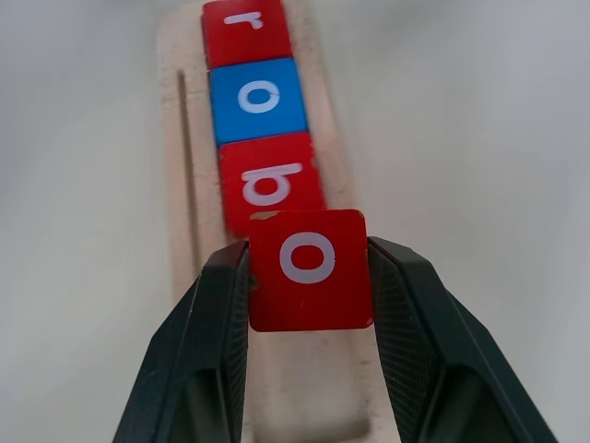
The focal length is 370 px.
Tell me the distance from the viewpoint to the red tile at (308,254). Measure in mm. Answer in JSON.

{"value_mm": 96}

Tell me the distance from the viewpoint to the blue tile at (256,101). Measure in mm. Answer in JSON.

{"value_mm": 132}

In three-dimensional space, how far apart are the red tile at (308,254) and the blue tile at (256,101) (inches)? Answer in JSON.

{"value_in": 2.6}

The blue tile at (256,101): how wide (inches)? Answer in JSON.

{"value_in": 1.3}

